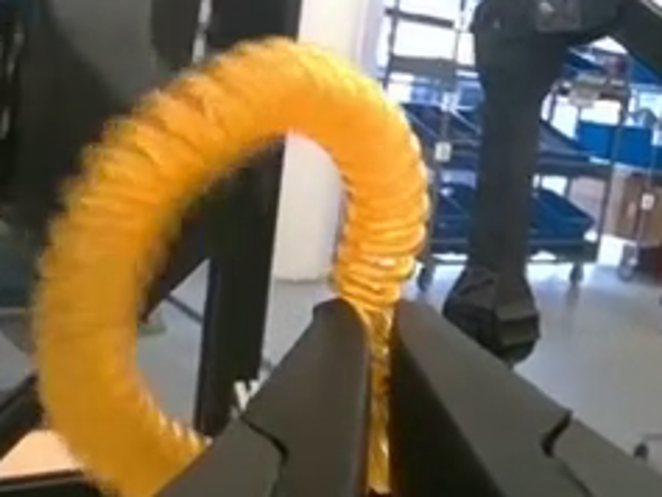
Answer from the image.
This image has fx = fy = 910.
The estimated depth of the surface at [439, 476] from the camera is 0.08 meters.
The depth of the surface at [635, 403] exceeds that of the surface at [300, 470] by 3.62 meters.
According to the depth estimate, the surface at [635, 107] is 4.81 meters from the camera.
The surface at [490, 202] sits 0.76 meters from the camera.
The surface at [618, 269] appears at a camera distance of 4.90 meters.
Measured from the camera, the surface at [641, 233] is 4.81 meters away.
